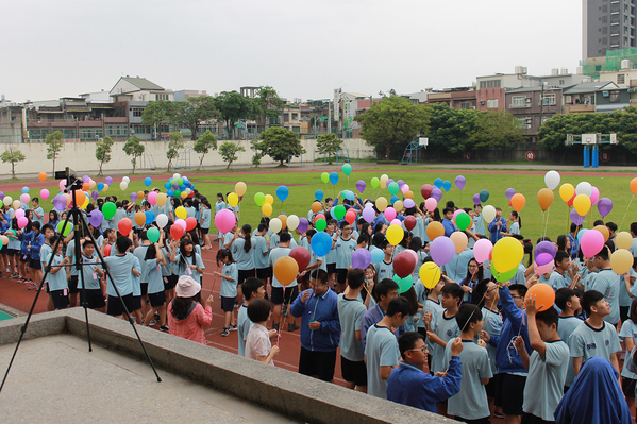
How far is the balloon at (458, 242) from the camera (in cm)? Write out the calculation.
Edge pixels: (453, 232), (461, 252)
True size: about 30.8 cm
Size in the image = sqrt((461 - 453)^2 + (252 - 232)^2) = 22 px
Focal length: about 500 px
Depth = focal length * true size / size in the image = 500 * 30.8 / 22 = 700.0 cm
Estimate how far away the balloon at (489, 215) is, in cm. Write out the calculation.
Edge pixels: (488, 204), (488, 223)
True size: about 38.2 cm
Size in the image = 223 - 204 = 19 px
Depth = focal length * true size / size in the image = 500 * 38.2 / 19 = 1005.3 cm
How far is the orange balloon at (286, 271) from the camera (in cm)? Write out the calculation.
Edge pixels: (285, 255), (285, 286)
True size: about 33.0 cm
Size in the image = 286 - 255 = 31 px
Depth = focal length * true size / size in the image = 500 * 33.0 / 31 = 532.3 cm
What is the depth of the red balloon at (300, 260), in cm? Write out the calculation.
Edge pixels: (292, 248), (305, 269)
True size: about 28.3 cm
Size in the image = sqrt((305 - 292)^2 + (269 - 248)^2) = 25 px
Depth = focal length * true size / size in the image = 500 * 28.3 / 25 = 566.0 cm
